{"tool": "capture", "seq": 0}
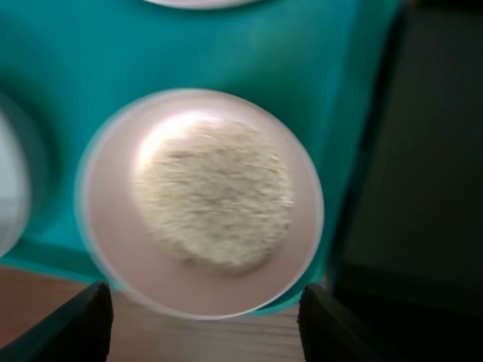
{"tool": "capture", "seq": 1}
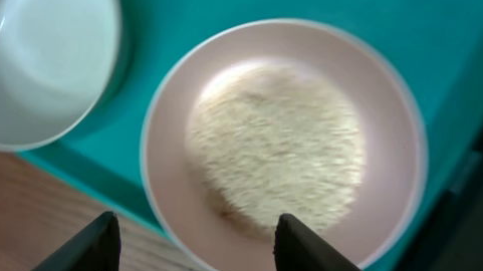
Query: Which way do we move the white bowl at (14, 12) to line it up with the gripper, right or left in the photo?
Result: right
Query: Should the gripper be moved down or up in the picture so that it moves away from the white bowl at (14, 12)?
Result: down
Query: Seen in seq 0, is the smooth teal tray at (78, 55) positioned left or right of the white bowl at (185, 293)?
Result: left
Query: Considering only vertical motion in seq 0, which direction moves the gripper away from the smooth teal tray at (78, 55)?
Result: down
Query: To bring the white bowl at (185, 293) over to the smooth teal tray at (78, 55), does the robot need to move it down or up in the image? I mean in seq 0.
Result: up
